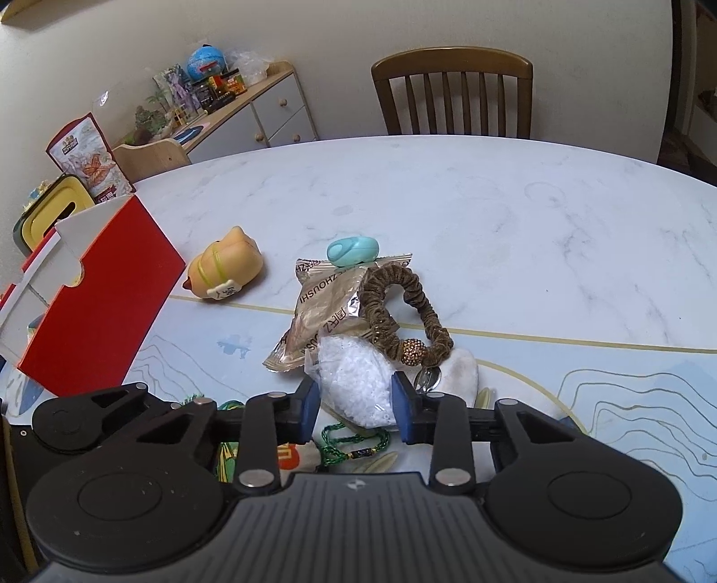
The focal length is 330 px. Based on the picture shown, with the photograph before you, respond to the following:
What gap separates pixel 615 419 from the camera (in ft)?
0.49

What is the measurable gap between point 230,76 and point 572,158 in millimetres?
1046

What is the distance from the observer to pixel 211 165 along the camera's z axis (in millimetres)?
556

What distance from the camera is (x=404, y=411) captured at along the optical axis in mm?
97

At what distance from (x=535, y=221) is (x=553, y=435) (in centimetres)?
25.7

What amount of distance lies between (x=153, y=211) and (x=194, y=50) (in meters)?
0.94

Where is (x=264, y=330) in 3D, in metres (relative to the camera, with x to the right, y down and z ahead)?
(-0.073, 0.032, 0.271)

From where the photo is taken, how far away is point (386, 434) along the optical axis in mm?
185

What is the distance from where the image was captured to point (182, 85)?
0.87 metres

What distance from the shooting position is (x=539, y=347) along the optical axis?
0.650 ft

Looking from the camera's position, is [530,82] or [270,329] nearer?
[270,329]

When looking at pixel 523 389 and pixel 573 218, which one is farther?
pixel 573 218

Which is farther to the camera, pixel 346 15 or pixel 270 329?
pixel 346 15

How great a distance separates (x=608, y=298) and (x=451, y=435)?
224 mm

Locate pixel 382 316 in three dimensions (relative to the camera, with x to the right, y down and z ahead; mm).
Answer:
(19, 14, 192)

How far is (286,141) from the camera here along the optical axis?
103.1 cm

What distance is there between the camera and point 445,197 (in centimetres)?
31.7

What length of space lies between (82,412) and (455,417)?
18.4cm

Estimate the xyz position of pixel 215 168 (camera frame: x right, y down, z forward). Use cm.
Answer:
(-24.7, -22.7, 53.6)

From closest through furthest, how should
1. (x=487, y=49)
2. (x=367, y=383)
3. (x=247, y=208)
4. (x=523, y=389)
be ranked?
1. (x=367, y=383)
2. (x=523, y=389)
3. (x=247, y=208)
4. (x=487, y=49)

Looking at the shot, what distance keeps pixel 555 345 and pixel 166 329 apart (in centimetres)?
35.5

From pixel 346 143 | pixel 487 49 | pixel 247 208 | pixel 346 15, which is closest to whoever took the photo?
pixel 247 208

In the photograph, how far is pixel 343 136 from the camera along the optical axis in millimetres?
1156
